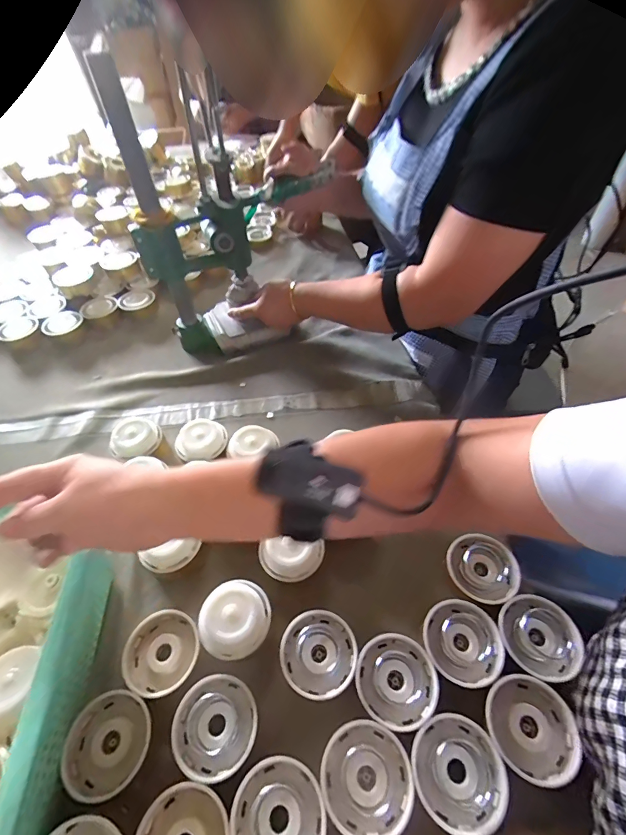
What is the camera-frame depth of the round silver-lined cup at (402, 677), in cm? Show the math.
Edge pixels: (396, 633), (396, 732)
True size across the line of sight ≈ 8.8 cm
Size in pixels = 732 − 633 = 99 px
Focal length ≈ 380 px
Distance from the camera = focal length × true size / size in pixels = 380 × 8.8 / 99 = 33.8 cm
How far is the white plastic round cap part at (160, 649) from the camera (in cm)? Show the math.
Edge pixels: (160, 610), (160, 698)
True size across the line of sight ≈ 8.1 cm
Size in pixels = 698 − 610 = 88 px
Distance from the camera = focal length × true size / size in pixels = 380 × 8.1 / 88 = 35.0 cm
